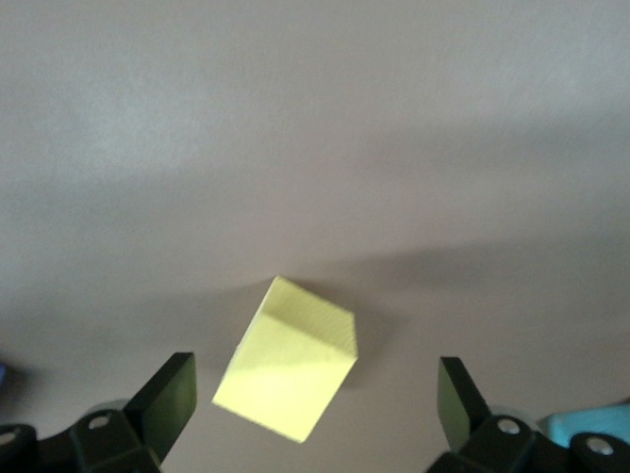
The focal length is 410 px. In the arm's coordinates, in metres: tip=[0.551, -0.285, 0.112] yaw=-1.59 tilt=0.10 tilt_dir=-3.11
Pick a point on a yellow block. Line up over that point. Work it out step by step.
Yellow block: pixel (294, 356)
Where the gripper would land: (327, 281)
Gap right in the picture ~ -0.018 m
Gap up in the picture ~ -0.023 m
Picture right, in the arm's axes = (cos(yaw), sin(yaw)) = (cos(-1.59), sin(-1.59)) = (-0.019, -1.000)
Picture up, in the arm's axes = (-sin(yaw), cos(yaw)) = (1.000, -0.019)
Move = gap right * picture right + gap up * picture up = -0.018 * (-0.019, -1.000) + (-0.023) * (1.000, -0.019) = (-0.023, 0.018) m
New position = tip + move = (0.551, -0.285) + (-0.023, 0.018) = (0.528, -0.267) m
Length of the move = sqrt((-0.023)**2 + 0.018**2) = 0.029 m
Lined up before the move (within 0.02 m)? 0.029 >= 0.02, so no
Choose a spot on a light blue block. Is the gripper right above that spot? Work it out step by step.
Light blue block: pixel (623, 422)
Where the gripper would land: (327, 281)
Gap right in the picture ~ 0.204 m
Gap up in the picture ~ -0.103 m
Picture right, in the arm's axes = (cos(yaw), sin(yaw)) = (cos(-1.59), sin(-1.59)) = (-0.019, -1.000)
Picture up, in the arm's axes = (-sin(yaw), cos(yaw)) = (1.000, -0.019)
Move = gap right * picture right + gap up * picture up = 0.204 * (-0.019, -1.000) + (-0.103) * (1.000, -0.019) = (-0.107, -0.202) m
New position = tip + move = (0.551, -0.285) + (-0.107, -0.202) = (0.444, -0.487) m
Length of the move = sqrt((-0.107)**2 + (-0.202)**2) = 0.229 m
Lined up (within 0.02 m)? 0.229 >= 0.02, so no
